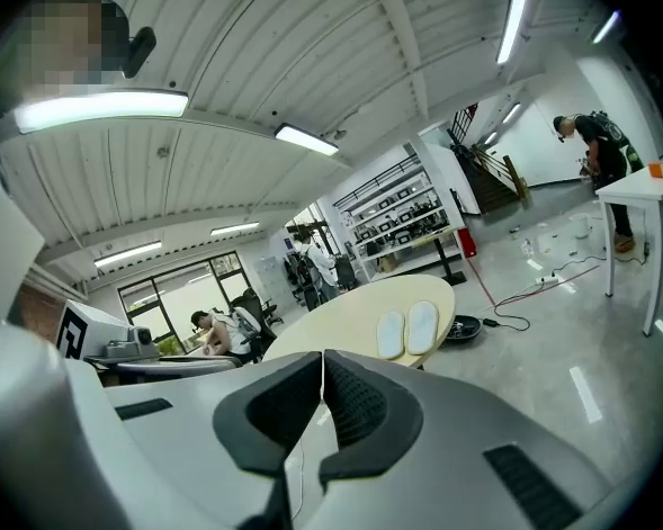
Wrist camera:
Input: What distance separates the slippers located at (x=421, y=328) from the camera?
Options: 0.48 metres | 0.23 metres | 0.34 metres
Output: 0.48 metres
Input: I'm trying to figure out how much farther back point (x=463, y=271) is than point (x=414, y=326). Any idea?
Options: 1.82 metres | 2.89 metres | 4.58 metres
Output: 1.82 metres
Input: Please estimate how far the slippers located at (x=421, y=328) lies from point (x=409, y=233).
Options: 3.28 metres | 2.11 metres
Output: 3.28 metres
